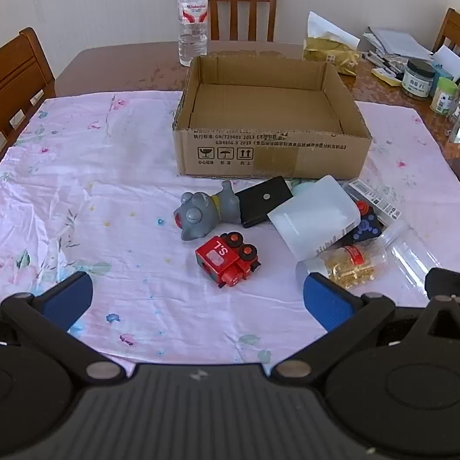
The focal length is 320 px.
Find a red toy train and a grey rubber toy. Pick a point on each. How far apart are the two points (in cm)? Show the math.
Red toy train: pixel (227, 260), depth ≈ 31.3 cm
Grey rubber toy: pixel (198, 215), depth ≈ 34.3 cm
Difference in the image plane ≈ 5.2 cm
Depth difference = 34.3 - 31.3 = 3.0 cm
Distance = √(difference in the image plane² + depth difference²) = √(5.2² + 3.0²) = 6.0 cm
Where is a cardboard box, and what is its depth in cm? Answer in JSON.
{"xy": [249, 117], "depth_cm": 50.3}
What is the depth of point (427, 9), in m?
1.110
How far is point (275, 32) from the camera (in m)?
1.333
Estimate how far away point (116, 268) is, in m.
0.339
